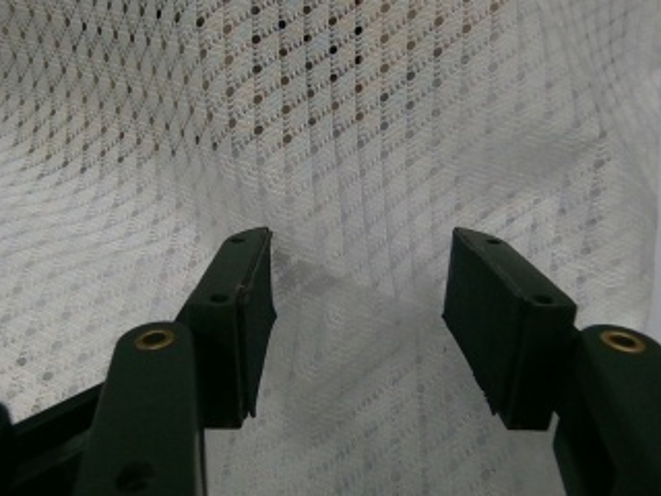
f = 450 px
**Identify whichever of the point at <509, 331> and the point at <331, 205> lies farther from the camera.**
point at <331, 205>

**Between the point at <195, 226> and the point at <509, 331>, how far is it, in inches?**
4.1

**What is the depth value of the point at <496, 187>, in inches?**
5.0

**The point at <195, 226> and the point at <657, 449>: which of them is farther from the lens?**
point at <195, 226>

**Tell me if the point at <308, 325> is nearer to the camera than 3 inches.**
no

